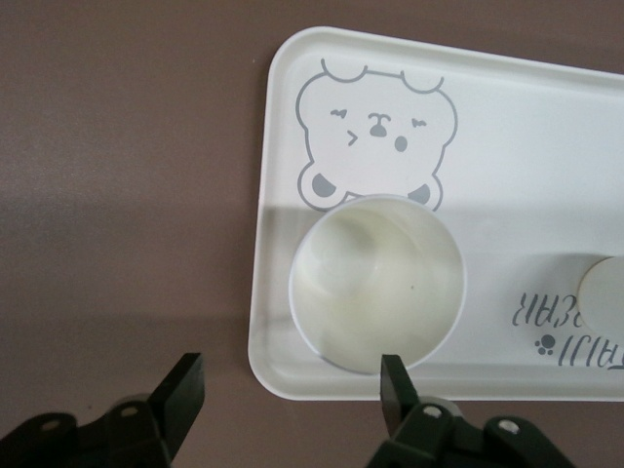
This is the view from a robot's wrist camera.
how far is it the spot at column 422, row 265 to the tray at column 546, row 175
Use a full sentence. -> The straight-line distance between the spot at column 422, row 265 and the tray at column 546, row 175 is 132mm.
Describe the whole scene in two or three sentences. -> A white tray with rounded corners, printed with a grey cartoon bear and some grey lettering, sits on a plain brown surface. A round white cup-like container stands on the tray below the bear, and another pale round object is partly visible at the right edge. Two black gripper fingers reach in from the bottom of the view.
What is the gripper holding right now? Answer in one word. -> Nothing
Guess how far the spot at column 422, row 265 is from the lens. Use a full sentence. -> The range from the camera to the spot at column 422, row 265 is 190mm.
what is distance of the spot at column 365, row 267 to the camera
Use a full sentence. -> The photo places the spot at column 365, row 267 at a depth of 239mm.
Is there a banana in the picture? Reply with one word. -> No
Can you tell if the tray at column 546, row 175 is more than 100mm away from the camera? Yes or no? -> yes
